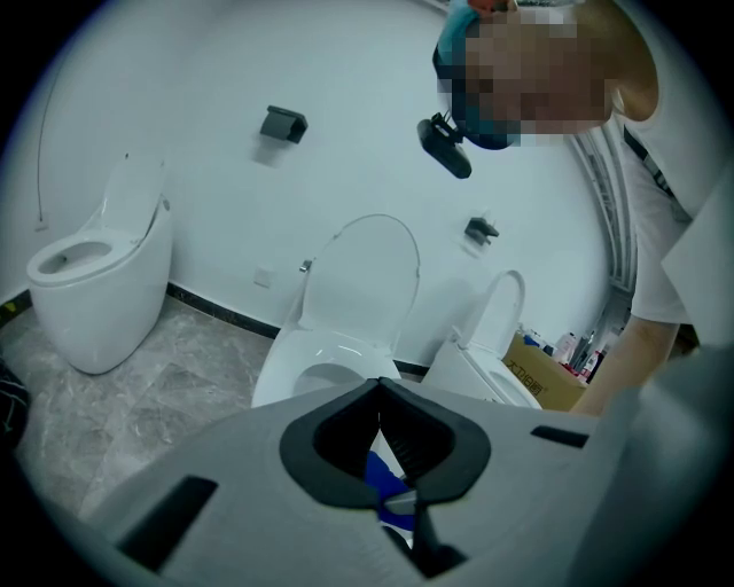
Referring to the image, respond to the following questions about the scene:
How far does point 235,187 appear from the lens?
1.997ft

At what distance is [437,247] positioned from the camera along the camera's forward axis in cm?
87.8

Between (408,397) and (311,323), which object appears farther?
(311,323)

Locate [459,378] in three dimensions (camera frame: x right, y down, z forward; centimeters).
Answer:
(45.8, 44.3, 78.2)

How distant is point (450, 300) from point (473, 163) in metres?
0.812

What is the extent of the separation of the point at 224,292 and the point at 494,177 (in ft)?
5.441

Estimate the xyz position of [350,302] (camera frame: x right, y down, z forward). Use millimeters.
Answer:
(-62, 28, 541)

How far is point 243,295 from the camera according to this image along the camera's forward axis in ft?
2.612

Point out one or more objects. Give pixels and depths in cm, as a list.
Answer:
- seat (301, 350): 40.3 cm

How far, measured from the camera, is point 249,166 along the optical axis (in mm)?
588

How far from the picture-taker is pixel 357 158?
662 mm

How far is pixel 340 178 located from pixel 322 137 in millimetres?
213

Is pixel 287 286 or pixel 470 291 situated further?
pixel 470 291

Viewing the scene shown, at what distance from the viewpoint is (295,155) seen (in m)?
0.612

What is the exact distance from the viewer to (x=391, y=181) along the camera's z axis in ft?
2.370

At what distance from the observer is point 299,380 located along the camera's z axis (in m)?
0.364

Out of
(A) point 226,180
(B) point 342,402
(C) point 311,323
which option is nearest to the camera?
(B) point 342,402

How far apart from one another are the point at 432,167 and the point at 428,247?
1.334ft
